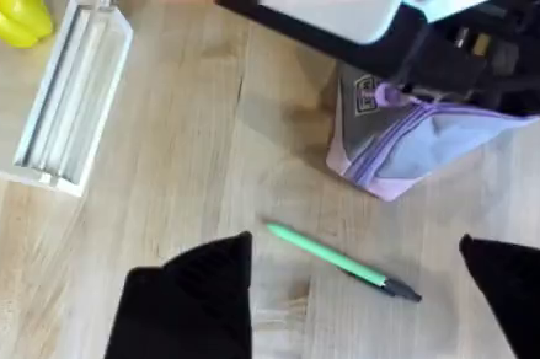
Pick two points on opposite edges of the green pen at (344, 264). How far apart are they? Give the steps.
Real size ~ 14.3 cm
Endpoints: (269, 228), (420, 300)
Size in pixels = sqrt((420 - 269)**2 + (300 - 228)**2) = 167 px
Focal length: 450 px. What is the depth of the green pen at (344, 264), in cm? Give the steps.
Depth = focal length * real size / size in pixels = 450 * 14.3 / 167 = 38.5 cm
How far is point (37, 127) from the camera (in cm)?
41.3
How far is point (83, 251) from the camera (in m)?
0.436
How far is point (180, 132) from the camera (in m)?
0.442
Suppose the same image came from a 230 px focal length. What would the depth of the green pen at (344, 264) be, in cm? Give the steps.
Depth = focal length * real size / size in pixels = 230 * 14.3 / 167 = 19.7 cm
